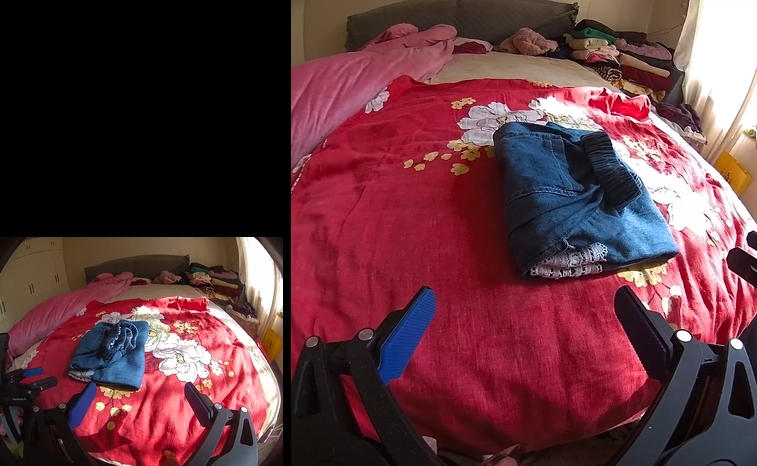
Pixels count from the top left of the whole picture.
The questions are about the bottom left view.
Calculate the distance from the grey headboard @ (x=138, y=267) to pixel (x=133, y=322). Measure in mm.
1923 mm
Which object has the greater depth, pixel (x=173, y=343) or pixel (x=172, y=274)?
pixel (x=172, y=274)
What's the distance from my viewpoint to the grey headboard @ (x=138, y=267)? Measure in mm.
1550 mm
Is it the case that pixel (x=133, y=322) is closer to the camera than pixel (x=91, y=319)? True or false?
true
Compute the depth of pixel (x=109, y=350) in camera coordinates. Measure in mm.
208 mm
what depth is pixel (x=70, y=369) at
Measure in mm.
207 mm
